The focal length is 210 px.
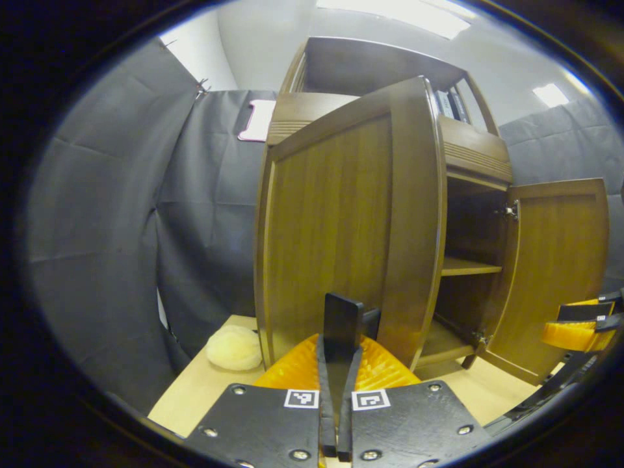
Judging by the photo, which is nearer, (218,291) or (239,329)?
(239,329)

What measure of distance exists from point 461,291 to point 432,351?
25.4 cm

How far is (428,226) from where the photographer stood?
0.123 metres

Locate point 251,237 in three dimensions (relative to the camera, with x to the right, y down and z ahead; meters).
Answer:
(-0.284, 0.018, 0.952)

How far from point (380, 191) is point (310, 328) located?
0.201 meters

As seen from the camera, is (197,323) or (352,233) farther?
(197,323)

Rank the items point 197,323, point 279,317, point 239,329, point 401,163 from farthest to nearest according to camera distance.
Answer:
point 197,323 → point 239,329 → point 279,317 → point 401,163

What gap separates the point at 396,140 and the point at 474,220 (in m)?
0.563

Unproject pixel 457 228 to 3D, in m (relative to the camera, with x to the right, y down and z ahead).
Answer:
(0.512, -0.025, 0.603)

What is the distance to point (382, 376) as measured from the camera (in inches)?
2.98

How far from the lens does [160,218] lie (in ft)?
2.801

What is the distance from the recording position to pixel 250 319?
906 mm

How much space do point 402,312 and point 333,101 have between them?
437 mm

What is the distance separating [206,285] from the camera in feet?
2.955

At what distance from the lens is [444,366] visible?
0.441 metres

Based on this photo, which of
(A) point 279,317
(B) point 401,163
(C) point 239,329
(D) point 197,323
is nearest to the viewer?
(B) point 401,163

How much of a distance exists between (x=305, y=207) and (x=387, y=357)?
20.8cm

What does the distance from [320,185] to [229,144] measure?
1.024 metres

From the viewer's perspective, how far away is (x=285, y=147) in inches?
12.20

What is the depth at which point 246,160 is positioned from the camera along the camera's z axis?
3.294ft

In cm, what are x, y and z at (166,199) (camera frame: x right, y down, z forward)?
(-75.6, -20.0, 87.0)

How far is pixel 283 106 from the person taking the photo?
0.352m
